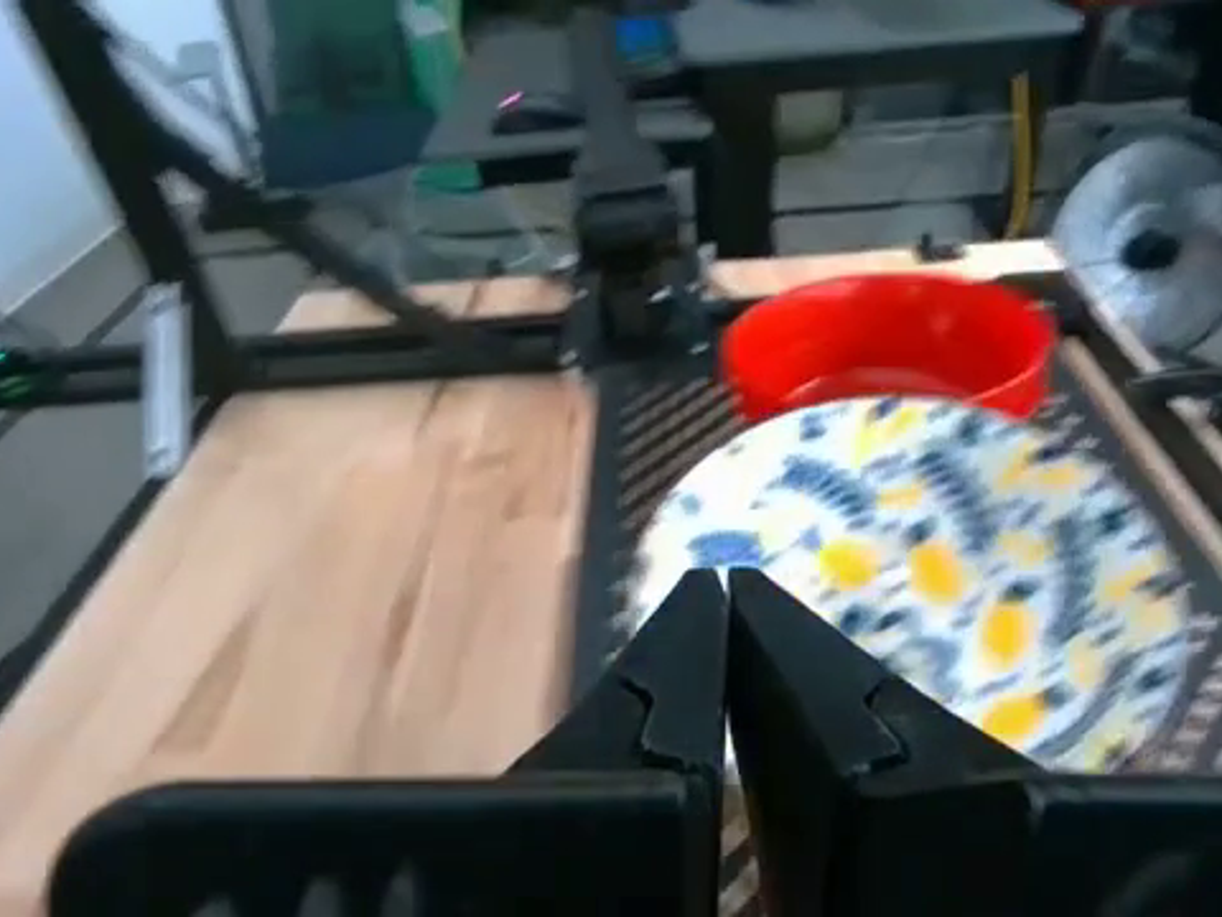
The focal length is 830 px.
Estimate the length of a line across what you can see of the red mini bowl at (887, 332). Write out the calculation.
Real span: about 12.1 cm
Edge pixels: (724, 348), (1052, 345)
Span in pixels = sqrt((1052 - 724)^2 + (348 - 345)^2) = 328 px
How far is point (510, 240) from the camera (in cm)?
303.3
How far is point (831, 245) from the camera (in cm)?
287.2
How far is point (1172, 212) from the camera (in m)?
1.918
